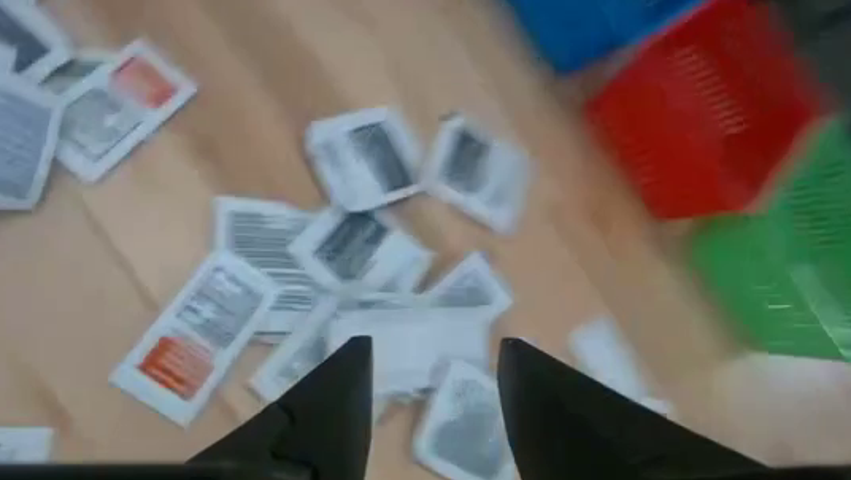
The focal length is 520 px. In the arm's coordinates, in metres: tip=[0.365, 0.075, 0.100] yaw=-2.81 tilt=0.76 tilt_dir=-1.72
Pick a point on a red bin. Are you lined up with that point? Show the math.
Red bin: pixel (716, 116)
Going straight down, the gripper lands at: (303, 390)
Error right in the image ~ 0.309 m
Error up in the image ~ 0.211 m
Image right, in the arm's axes = (cos(yaw), sin(yaw)) = (cos(-2.81), sin(-2.81)) = (-0.946, -0.326)
Image up, in the arm's axes = (-sin(yaw), cos(yaw)) = (0.326, -0.946)
Move = error right * image right + error up * image up = 0.309 * (-0.946, -0.326) + 0.211 * (0.326, -0.946) = (-0.224, -0.300) m
Goal = tip + move = (0.365, 0.075) + (-0.224, -0.300) = (0.141, -0.225) m
Length of the move = sqrt((-0.224)**2 + (-0.300)**2) = 0.374 m
Lined up (within 0.02 m)? 0.374 >= 0.02, so no
